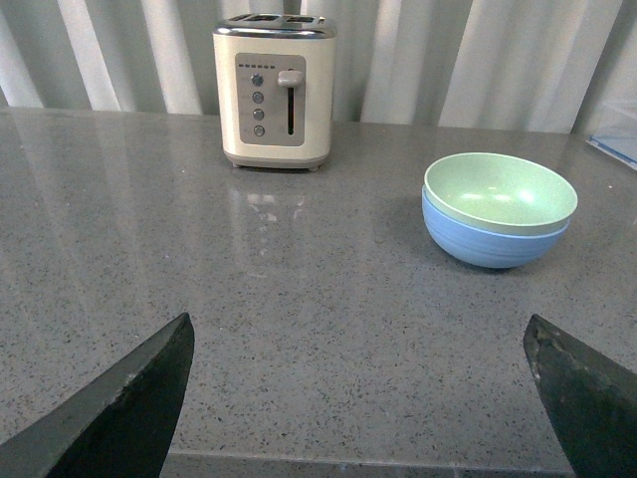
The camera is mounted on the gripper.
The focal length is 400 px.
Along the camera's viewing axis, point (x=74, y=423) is six centimetres out.
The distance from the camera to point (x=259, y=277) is thirty-six centimetres.
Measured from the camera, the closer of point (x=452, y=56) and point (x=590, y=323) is point (x=590, y=323).
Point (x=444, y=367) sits twenty-eight centimetres from the camera.
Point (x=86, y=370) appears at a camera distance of twenty-seven centimetres.
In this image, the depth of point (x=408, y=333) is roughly thirty-one centimetres.
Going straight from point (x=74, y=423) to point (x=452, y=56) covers eighty-two centimetres.
